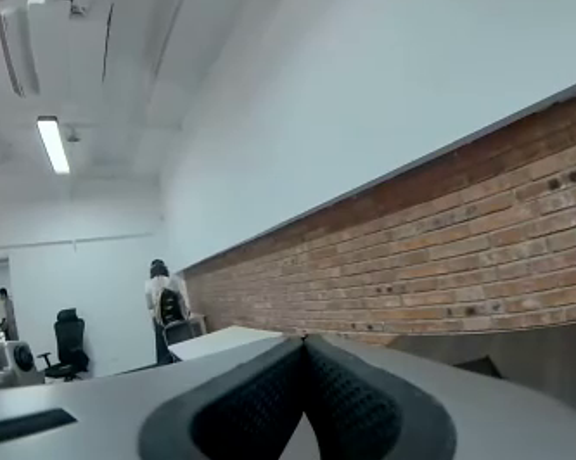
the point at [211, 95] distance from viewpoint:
2.12 m
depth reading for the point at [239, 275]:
2.28 m
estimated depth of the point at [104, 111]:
2.38 m
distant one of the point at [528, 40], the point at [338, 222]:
The point at [338, 222]
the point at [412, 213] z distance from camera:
0.95 m
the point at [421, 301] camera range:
0.96 m
